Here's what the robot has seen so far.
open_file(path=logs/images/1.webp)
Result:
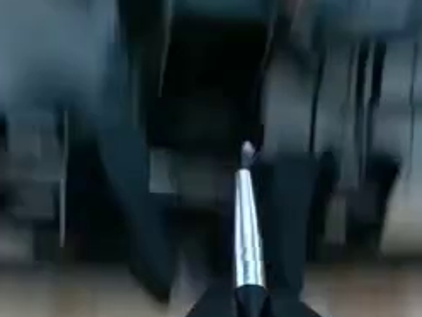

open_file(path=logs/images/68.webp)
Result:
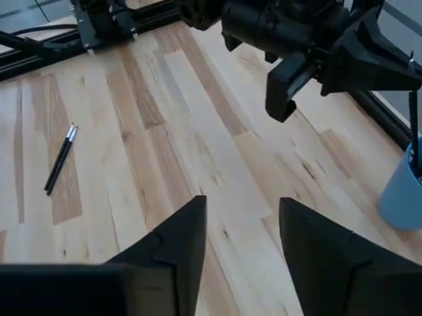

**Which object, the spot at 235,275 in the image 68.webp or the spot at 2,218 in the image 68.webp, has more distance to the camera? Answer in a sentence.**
That would be the spot at 2,218 in the image 68.webp.

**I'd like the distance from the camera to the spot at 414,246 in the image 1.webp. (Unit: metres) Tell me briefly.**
Close to 0.62 m.

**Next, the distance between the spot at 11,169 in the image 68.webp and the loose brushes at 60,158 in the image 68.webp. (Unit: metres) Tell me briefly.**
About 0.09 m.

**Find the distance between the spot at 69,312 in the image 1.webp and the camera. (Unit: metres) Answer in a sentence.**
That's 0.57 m.

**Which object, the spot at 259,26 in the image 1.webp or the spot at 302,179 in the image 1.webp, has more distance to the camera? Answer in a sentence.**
The spot at 259,26 in the image 1.webp sits farther back.

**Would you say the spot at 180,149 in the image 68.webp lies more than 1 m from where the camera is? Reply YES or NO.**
NO

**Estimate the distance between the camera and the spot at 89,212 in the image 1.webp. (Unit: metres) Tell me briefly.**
Close to 0.22 m.

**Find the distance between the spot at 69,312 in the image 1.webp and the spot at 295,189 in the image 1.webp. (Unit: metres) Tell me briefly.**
Looks like 0.44 m.

